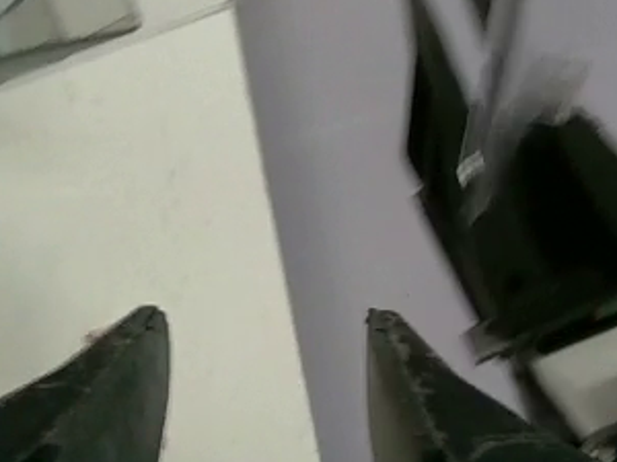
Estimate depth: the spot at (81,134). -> 24.1 inches
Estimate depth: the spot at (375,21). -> 33.9 inches
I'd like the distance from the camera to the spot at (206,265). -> 28.6 inches
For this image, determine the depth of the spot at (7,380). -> 19.9 inches
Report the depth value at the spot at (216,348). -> 28.2 inches
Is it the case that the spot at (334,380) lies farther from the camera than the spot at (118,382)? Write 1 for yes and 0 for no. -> 1
